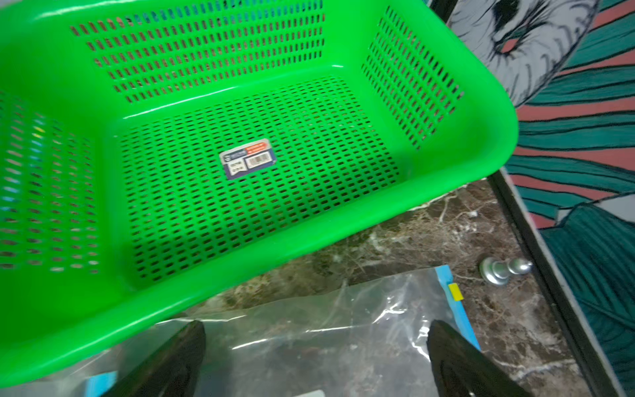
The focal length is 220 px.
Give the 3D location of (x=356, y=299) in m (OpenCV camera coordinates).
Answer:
(0.038, 0.081, 0.201)

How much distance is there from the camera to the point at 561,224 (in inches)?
10.81

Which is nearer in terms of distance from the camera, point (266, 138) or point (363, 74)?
point (266, 138)

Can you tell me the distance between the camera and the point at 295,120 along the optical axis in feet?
0.887

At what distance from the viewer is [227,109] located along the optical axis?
270 millimetres

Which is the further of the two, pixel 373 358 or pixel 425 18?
pixel 425 18

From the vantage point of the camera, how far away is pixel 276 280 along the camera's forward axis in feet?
0.666

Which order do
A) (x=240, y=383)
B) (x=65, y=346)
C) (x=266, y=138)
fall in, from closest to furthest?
(x=65, y=346)
(x=240, y=383)
(x=266, y=138)

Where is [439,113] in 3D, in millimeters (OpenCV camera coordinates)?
(120, -80, 213)

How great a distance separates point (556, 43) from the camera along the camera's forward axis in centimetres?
26.9

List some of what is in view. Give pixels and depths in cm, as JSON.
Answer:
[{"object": "sticker", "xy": [247, 159], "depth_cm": 24.5}, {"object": "silver chess pawn", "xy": [503, 271], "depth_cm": 22.2}]

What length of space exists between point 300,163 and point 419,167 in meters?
0.129

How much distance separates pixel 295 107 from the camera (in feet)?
0.913

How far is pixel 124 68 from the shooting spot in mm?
225

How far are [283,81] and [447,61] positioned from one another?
0.189 meters

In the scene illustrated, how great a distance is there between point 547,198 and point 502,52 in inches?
8.28

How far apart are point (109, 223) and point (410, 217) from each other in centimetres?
29.4

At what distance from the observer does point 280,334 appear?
18.5 centimetres
